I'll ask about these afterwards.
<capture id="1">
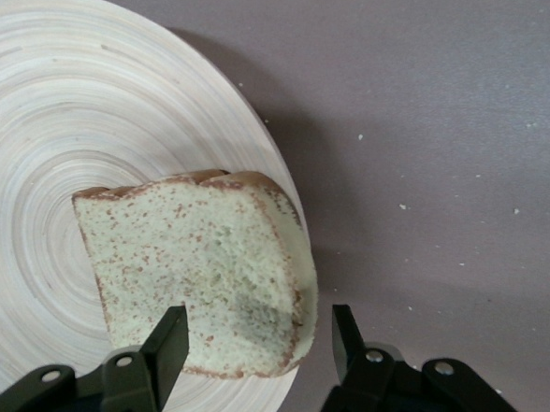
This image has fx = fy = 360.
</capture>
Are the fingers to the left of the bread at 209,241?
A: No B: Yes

A

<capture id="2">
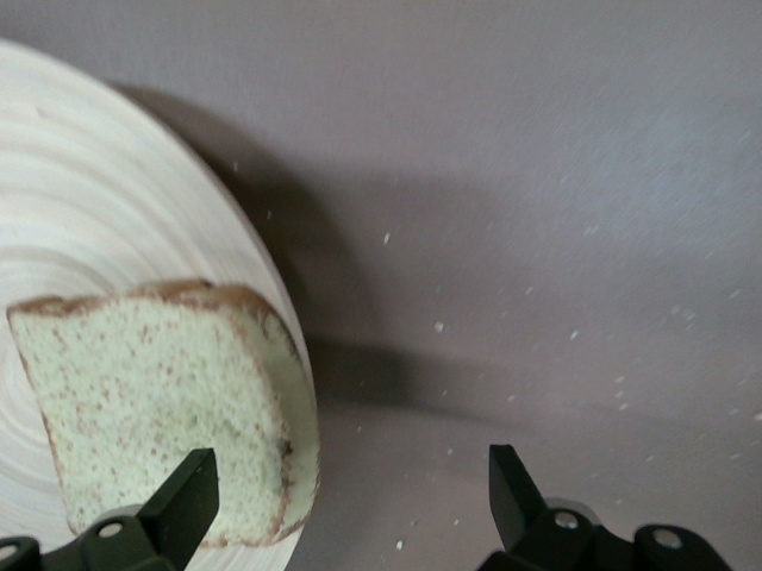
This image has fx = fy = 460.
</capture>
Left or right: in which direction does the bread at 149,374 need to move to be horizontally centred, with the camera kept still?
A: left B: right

B

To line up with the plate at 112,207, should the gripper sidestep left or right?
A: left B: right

A

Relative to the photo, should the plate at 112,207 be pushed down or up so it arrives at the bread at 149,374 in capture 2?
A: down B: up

A

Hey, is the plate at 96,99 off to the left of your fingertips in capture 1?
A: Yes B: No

A

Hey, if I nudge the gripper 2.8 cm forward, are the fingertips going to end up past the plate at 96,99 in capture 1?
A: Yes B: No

B

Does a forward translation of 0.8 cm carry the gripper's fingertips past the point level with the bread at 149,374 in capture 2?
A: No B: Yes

A

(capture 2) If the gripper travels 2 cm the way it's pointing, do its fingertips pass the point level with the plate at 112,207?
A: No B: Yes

A

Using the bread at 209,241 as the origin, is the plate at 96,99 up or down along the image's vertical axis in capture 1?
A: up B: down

A

